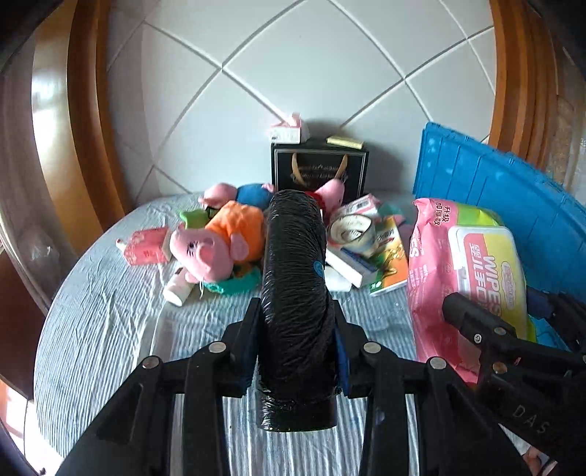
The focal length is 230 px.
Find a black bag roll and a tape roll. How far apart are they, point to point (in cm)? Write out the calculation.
Black bag roll: pixel (297, 372), depth ≈ 8.4 cm
Tape roll: pixel (352, 232), depth ≈ 41.8 cm
Difference across the image ≈ 14.0 cm
Depth difference = 41.8 − 8.4 = 33.4 cm
Straight-line distance = √(difference across the image² + depth difference²) = √(14.0² + 33.4²) = 36.2 cm
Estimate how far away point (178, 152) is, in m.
0.666
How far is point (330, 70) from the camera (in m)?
0.528
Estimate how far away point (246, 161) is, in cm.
71.4
